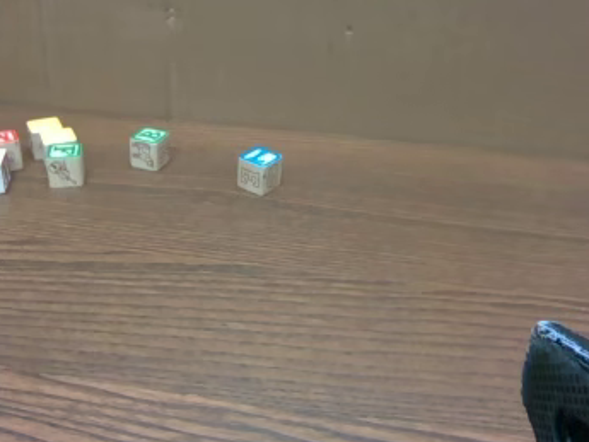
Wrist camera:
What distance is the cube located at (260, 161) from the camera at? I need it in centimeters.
~49.2 cm
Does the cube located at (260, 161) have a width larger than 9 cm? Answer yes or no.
no
